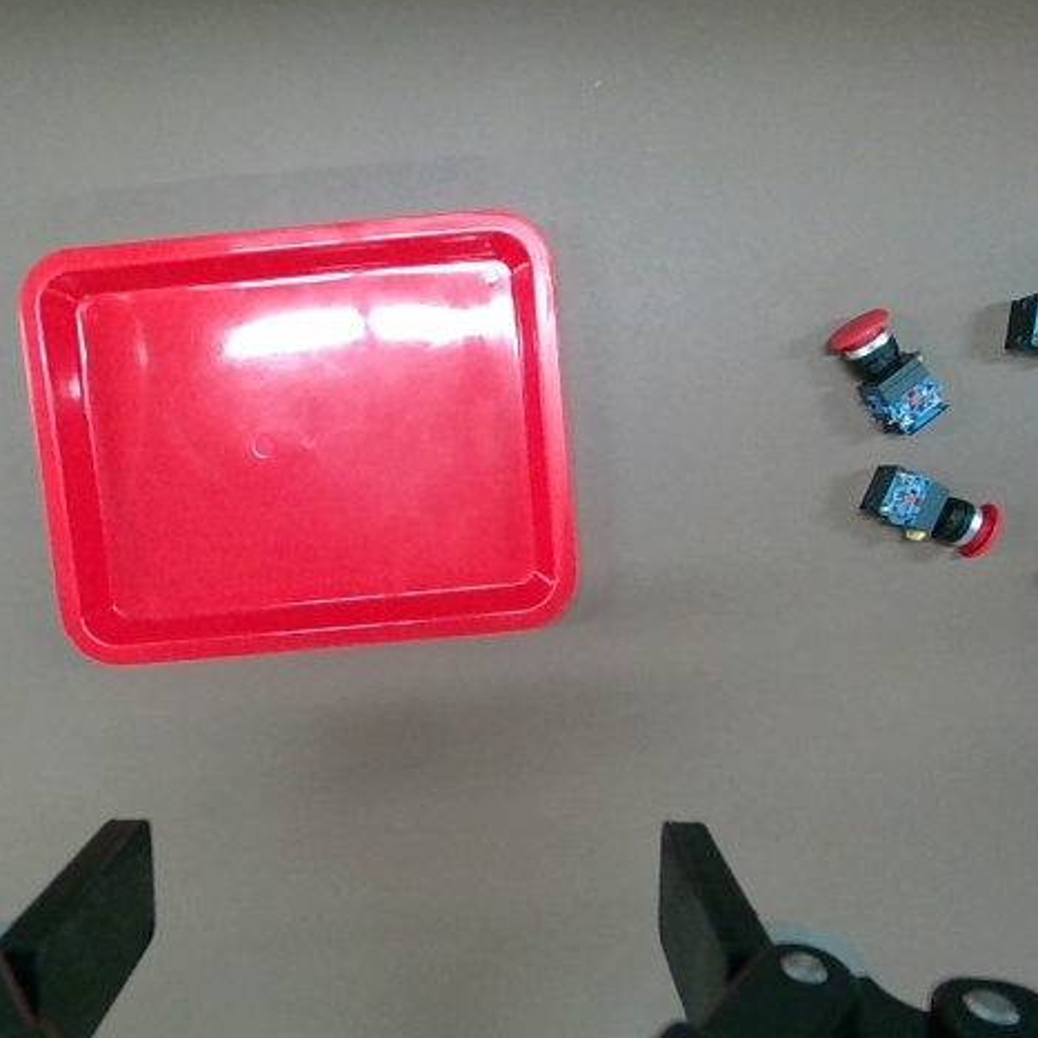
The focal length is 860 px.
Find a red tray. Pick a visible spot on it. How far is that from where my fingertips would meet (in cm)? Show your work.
Where the fingertips would meet: pixel (408, 839), depth ~ 16.4 cm
Red tray: pixel (301, 427), depth ~ 56.8 cm
Ahead = object depth - fingertip depth = 56.8 - 16.4 = 40.4 cm
Right of the fingertips ~ -9.6 cm
Down from the fingertips ~ -11.9 cm
Straight-line distance = sqrt(ahead**2 + right**2 + down**2) = sqrt(40.4**2 + (-9.6)**2 + (-11.9)**2) = 43.2 cm
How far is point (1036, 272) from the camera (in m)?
0.564
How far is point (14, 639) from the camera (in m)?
0.581
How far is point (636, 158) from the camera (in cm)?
55.5
